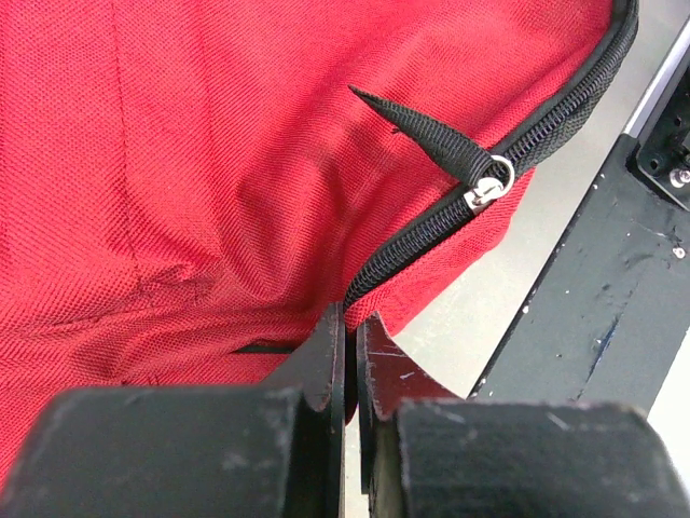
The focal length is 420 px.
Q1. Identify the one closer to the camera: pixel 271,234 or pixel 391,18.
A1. It's pixel 271,234.

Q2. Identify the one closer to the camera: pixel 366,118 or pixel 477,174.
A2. It's pixel 477,174.

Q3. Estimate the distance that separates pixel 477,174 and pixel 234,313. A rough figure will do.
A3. They're about 9 cm apart.

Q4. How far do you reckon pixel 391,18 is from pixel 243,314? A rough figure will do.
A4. About 14 cm.

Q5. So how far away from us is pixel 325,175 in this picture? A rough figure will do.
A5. Around 16 cm.

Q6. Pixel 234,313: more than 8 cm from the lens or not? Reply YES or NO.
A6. YES

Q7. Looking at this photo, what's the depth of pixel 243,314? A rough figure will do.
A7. 15 cm from the camera.

